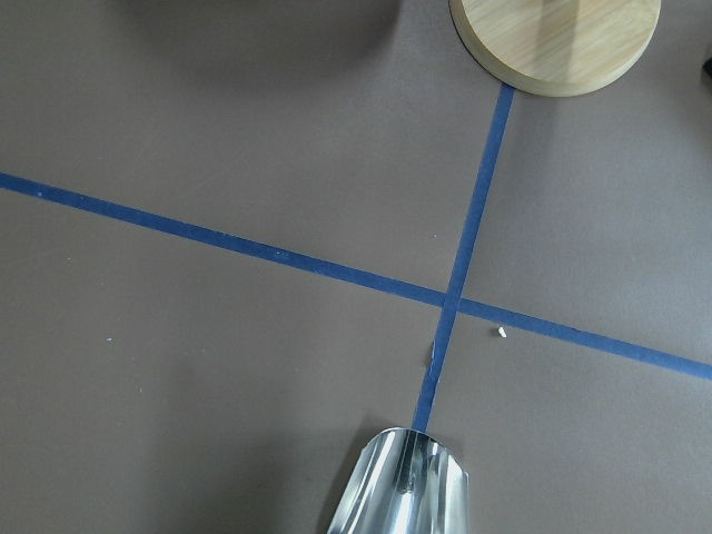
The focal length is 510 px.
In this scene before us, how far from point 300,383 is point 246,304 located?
64mm

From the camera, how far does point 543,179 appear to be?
0.358 meters

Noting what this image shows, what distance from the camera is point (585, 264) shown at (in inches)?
14.01

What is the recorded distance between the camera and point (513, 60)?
13.82 inches

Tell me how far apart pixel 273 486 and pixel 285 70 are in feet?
0.922

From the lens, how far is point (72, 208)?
1.129 feet

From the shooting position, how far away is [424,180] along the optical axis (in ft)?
1.164

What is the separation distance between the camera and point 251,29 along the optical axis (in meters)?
0.356

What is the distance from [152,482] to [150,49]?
291 millimetres

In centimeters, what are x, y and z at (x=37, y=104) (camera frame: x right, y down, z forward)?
(-21.7, -10.9, 34.7)

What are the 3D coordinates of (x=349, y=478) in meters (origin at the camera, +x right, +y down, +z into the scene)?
(-0.005, 0.137, 0.331)

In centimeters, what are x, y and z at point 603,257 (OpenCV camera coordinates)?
(17.1, -0.5, 35.7)

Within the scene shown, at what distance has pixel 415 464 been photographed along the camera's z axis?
33.3cm

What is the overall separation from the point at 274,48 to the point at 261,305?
17.8 centimetres

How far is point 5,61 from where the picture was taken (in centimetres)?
34.8

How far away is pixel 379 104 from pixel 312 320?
15.7 centimetres

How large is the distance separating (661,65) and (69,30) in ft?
1.364

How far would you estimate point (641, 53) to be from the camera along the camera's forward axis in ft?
1.178
